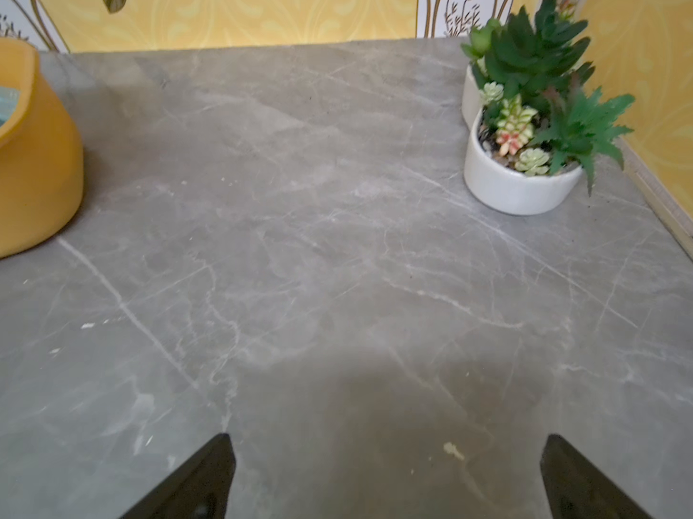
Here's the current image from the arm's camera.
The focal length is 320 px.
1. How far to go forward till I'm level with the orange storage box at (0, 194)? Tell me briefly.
Approx. 11.7 cm.
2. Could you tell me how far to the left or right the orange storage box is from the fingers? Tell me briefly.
Roughly 21.8 cm left for the orange storage box.
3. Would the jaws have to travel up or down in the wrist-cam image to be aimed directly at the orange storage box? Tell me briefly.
Up.
